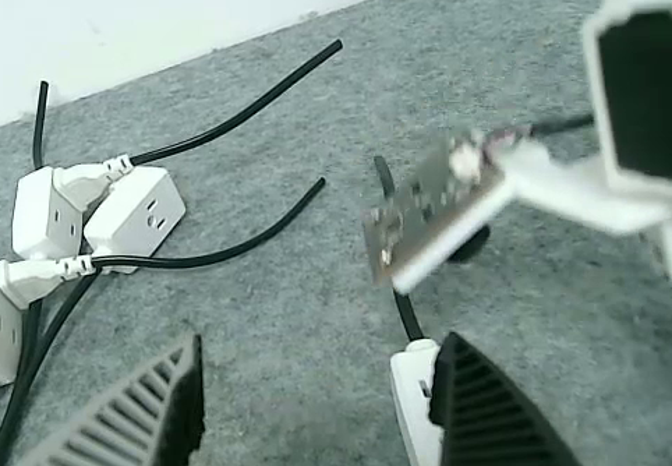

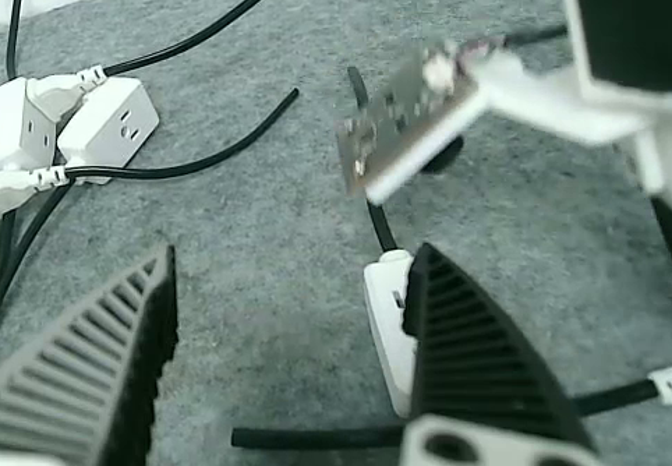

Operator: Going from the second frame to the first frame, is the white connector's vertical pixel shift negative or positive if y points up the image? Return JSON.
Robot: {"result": "negative"}
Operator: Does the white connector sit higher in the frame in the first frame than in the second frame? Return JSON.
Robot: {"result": "no"}
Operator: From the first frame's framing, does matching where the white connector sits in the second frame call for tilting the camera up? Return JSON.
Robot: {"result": "no"}
